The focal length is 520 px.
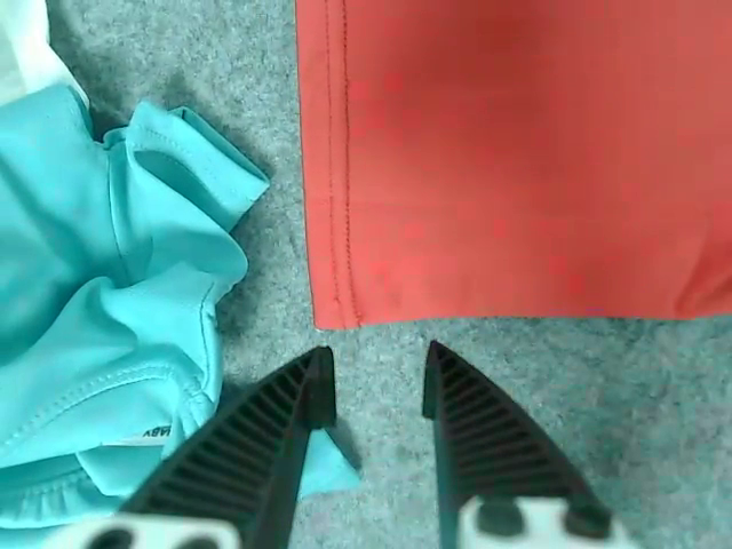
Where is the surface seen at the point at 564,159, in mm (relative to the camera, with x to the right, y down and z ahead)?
(80, -47, 207)

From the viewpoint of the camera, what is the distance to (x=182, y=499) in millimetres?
81

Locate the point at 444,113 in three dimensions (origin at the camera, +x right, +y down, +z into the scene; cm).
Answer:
(3.2, -6.5, 20.7)

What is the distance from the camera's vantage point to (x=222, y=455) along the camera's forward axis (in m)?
0.091

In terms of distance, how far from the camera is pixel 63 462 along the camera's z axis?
0.197 meters

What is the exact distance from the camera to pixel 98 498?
197 millimetres

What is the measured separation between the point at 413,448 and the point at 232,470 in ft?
0.534

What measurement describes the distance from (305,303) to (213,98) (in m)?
0.093

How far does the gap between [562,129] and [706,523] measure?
0.631 ft

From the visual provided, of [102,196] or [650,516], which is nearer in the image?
[102,196]

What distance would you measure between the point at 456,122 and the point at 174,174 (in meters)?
0.113

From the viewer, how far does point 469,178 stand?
21.1 cm

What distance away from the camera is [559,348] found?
22.4 centimetres

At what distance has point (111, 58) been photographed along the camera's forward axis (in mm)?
212

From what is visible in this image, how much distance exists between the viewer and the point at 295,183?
21.7 cm

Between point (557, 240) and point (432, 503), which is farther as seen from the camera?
point (432, 503)

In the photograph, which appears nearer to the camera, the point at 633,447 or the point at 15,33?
the point at 15,33

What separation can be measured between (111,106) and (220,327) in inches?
4.05

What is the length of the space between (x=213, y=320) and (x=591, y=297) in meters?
0.154

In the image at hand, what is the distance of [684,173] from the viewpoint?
0.204m

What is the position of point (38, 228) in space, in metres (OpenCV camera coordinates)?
(-0.120, -0.018, 0.190)
